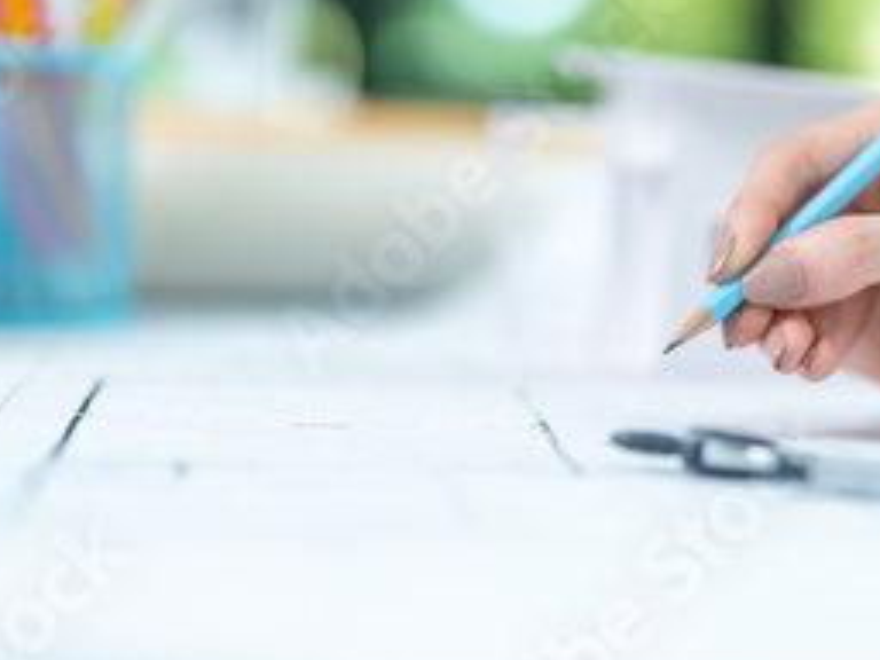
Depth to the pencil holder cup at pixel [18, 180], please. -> 99.2 centimetres.
